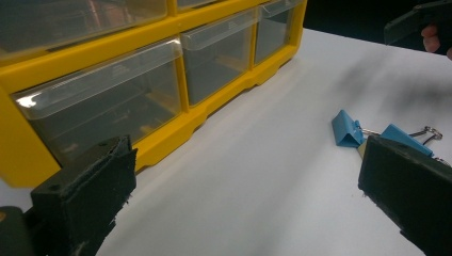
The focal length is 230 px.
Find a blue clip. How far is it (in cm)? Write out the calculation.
Position in the image: (349, 136)
Endpoints: (342, 110), (351, 146)
Size in pixels = √((351 − 342)² + (146 − 110)²) = 37 px
Real size ≈ 4.2 cm
Depth = focal length × real size / size in pixels = 230 × 4.2 / 37 = 26.1 cm
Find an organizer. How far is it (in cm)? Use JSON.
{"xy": [163, 98], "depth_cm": 21.5}
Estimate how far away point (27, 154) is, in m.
0.131
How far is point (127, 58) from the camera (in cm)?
15.9
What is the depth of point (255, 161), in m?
0.229
